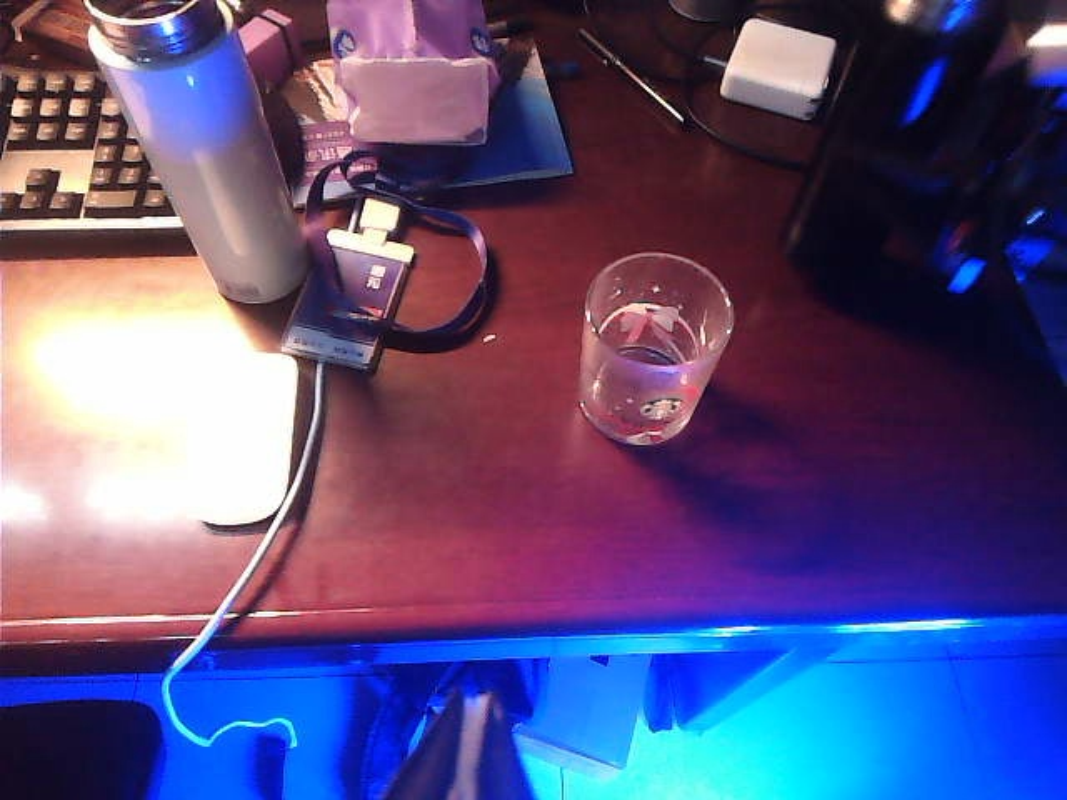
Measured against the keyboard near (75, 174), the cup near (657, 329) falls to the right in the image.
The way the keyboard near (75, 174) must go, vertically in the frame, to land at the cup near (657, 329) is down.
